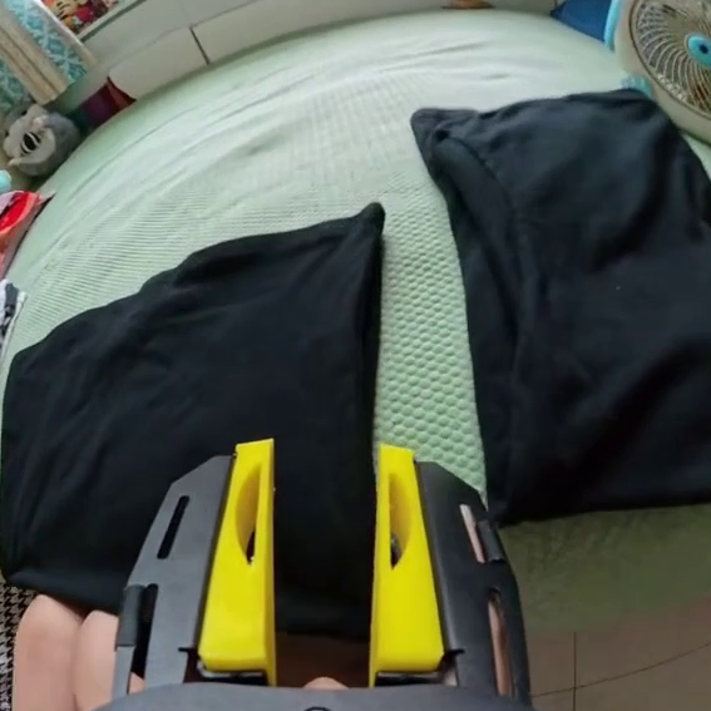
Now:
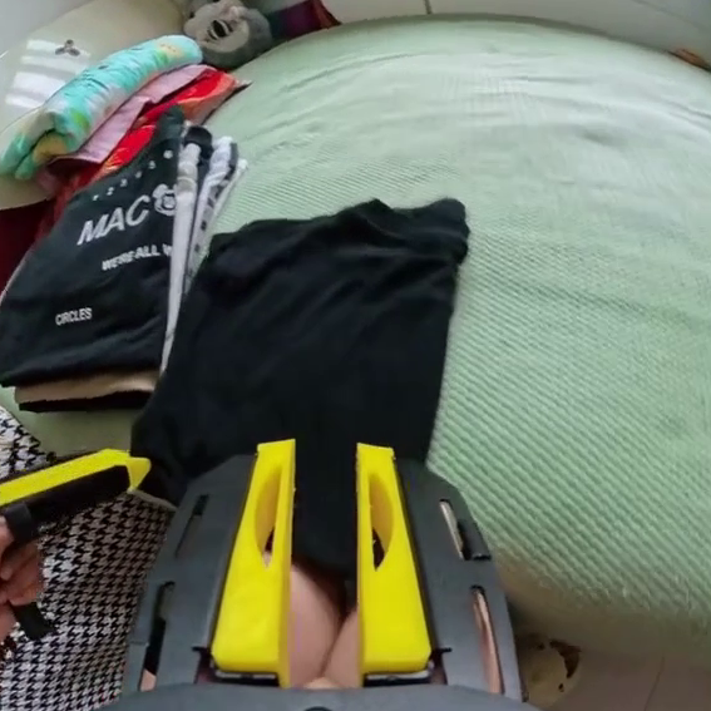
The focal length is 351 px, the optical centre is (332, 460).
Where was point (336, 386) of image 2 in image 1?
[47, 472]
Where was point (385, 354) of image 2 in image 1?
[63, 439]
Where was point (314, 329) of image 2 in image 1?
[36, 433]
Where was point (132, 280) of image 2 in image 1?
out of view
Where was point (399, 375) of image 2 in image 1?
[70, 452]
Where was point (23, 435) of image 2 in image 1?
out of view
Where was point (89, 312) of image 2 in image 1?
out of view
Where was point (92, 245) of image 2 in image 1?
out of view
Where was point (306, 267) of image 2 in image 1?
[34, 386]
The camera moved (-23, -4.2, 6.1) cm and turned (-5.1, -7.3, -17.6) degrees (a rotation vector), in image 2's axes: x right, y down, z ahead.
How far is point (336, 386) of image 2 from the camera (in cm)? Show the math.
Same point in image 1: (47, 472)
Lens distortion: too large to triangulate
Estimated depth ≈ 24.3 cm
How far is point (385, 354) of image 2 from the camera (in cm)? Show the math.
Same point in image 1: (63, 439)
Lens distortion: too large to triangulate
Estimated depth ≈ 23.4 cm
